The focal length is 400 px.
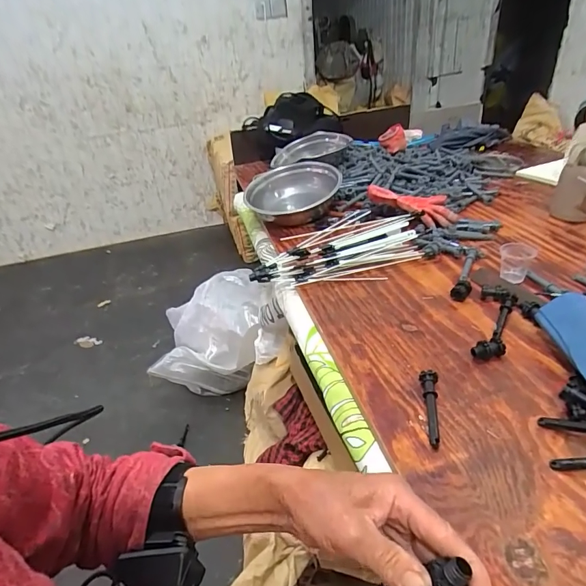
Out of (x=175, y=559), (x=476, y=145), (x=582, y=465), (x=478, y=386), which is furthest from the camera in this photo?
(x=476, y=145)

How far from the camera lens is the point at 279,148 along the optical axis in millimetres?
1321

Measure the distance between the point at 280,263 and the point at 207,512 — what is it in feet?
1.50

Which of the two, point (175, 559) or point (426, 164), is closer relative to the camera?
point (175, 559)

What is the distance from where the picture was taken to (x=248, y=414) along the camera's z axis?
4.508ft

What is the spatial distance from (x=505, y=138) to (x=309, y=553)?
1427mm

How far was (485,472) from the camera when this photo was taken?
1.247 feet

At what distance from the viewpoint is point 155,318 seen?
7.343 ft

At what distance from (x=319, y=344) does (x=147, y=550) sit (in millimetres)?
335

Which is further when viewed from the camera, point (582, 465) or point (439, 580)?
point (582, 465)

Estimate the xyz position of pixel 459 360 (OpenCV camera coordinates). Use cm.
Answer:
(21.4, 8.7, 51.6)

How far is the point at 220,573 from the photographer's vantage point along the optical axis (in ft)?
2.98

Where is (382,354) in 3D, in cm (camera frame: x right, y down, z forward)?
(11.8, 8.1, 53.4)

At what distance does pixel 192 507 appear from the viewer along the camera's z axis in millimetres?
334

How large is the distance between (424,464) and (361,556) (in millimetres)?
160

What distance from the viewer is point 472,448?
406mm

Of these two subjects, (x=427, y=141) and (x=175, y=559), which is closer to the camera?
(x=175, y=559)

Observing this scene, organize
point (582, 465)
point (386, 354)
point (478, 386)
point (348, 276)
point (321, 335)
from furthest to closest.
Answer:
point (348, 276) → point (321, 335) → point (386, 354) → point (478, 386) → point (582, 465)

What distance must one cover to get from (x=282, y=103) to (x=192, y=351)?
35.98 inches

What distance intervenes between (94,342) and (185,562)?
2010 mm

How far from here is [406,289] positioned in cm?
66.8

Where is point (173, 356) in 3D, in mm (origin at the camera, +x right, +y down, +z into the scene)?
(-436, 230, 1467)

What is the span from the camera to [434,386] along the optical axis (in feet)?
1.53
